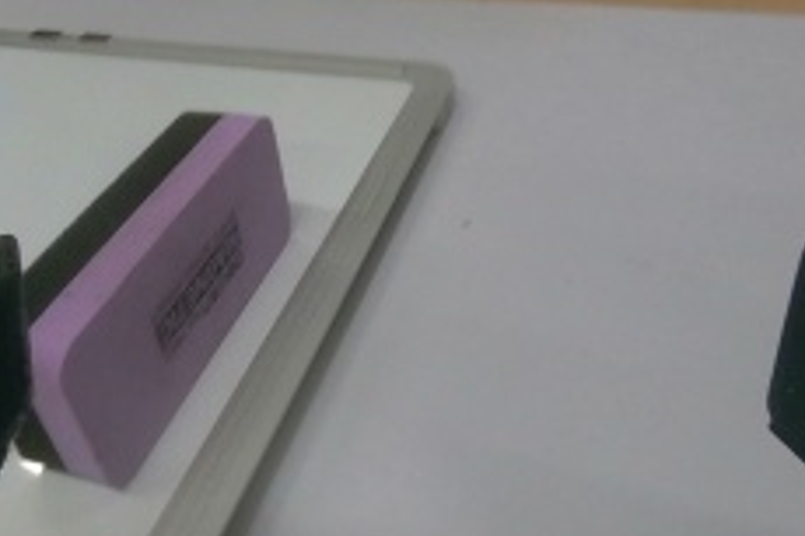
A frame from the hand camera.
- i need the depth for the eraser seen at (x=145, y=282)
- 19.0 cm
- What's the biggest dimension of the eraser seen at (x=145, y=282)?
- 11.3 cm
